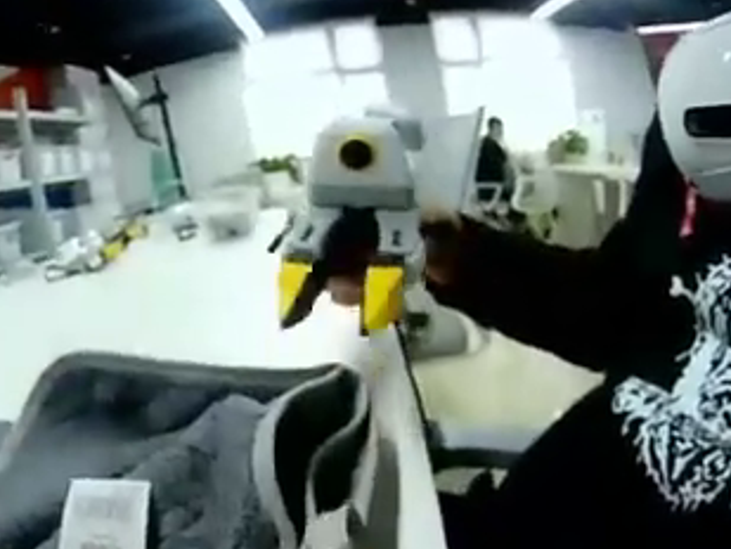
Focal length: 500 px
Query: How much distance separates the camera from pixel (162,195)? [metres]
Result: Pixel (162,195) sits about 2.183 metres away.
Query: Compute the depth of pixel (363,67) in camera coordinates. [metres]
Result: Roughly 5.717 metres from the viewpoint.
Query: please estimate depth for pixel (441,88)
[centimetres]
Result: Roughly 577.5 centimetres from the viewpoint.
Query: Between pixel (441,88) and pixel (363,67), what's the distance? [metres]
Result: Best guess: 0.949 metres.
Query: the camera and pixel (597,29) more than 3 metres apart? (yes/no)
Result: Yes
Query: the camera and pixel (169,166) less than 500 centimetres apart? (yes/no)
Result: Yes
